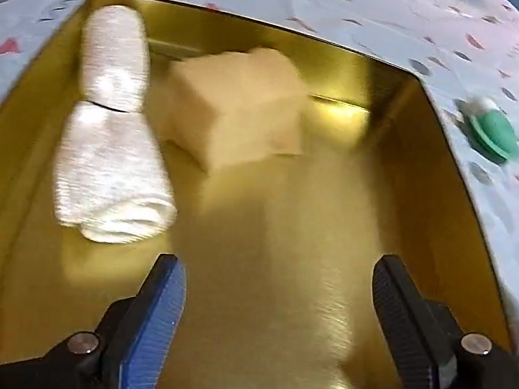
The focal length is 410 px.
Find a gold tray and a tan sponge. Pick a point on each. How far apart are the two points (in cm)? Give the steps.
Gold tray: pixel (278, 361), depth ≈ 18.9 cm
Tan sponge: pixel (232, 105), depth ≈ 22.2 cm
Difference across the image ≈ 13.2 cm
Depth difference = 22.2 − 18.9 = 3.3 cm
Distance = √(difference across the image² + depth difference²) = √(13.2² + 3.3²) = 13.6 cm
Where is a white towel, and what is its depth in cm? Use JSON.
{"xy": [112, 187], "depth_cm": 18.6}
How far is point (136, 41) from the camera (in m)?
0.259
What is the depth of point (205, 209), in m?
0.237
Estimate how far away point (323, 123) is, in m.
0.330
